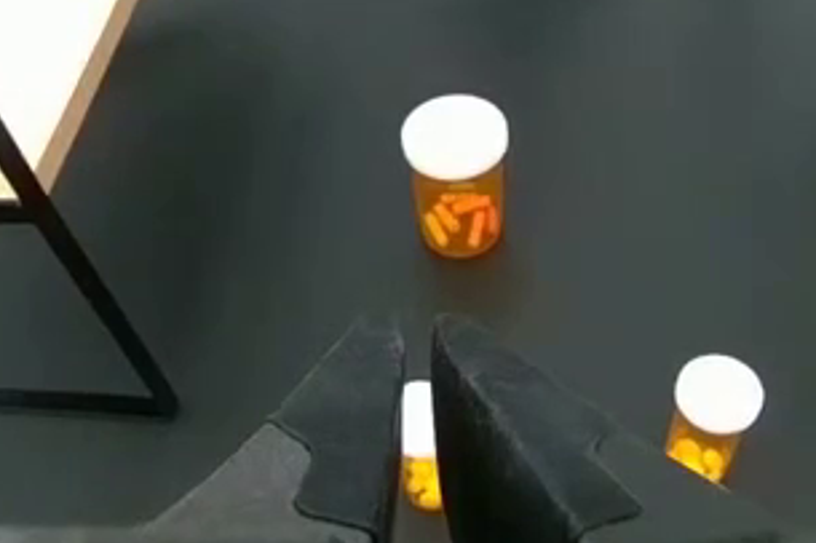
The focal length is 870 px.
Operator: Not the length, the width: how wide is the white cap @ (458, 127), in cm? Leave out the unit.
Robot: 4.4
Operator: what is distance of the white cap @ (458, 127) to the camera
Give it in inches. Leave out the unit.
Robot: 14.9
